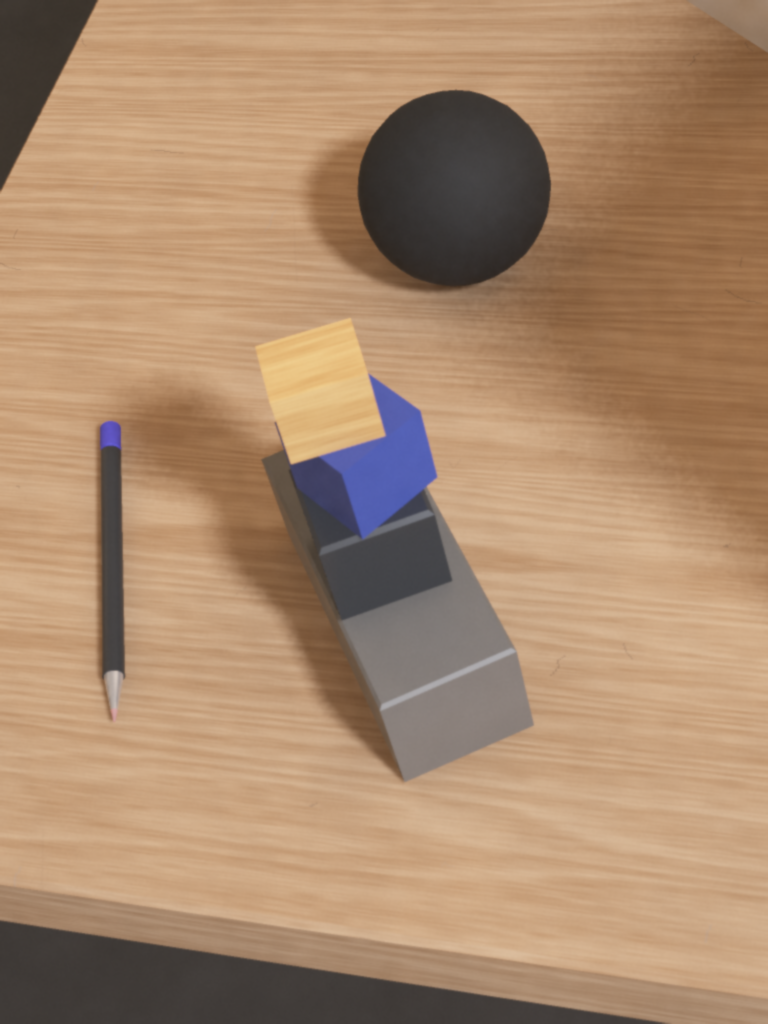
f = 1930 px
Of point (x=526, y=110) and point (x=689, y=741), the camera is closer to point (x=689, y=741).
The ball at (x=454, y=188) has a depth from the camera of 0.63 m.
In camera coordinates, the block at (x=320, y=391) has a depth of 0.49 m.
